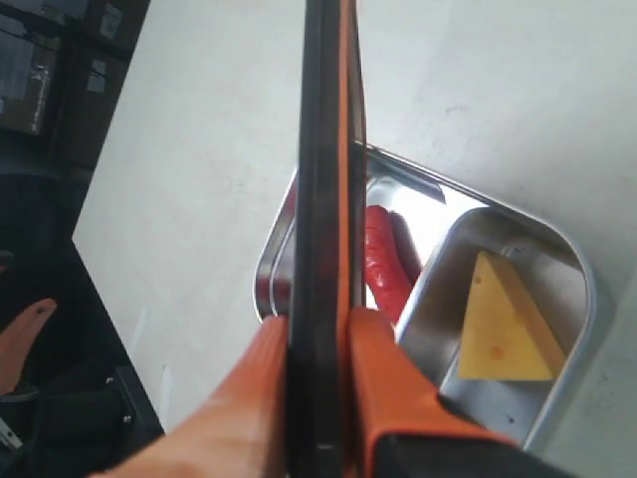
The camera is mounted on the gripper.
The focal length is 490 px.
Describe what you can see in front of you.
A divided metal tray sits on a pale surface, with a red sausage-shaped item in one section and a yellow wedge in another. Your orange and black gripper covers the middle of the view. The area to the left is dark and cluttered.
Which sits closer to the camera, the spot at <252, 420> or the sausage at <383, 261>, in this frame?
the spot at <252, 420>
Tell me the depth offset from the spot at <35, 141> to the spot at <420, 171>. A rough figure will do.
-55 in
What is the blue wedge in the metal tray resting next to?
The wedge is yellow, not blue; it sits beside the tray's divider.
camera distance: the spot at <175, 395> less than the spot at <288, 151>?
no
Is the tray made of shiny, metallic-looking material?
Yes, it looks like shiny metal.
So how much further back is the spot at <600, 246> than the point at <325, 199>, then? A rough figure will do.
6 in
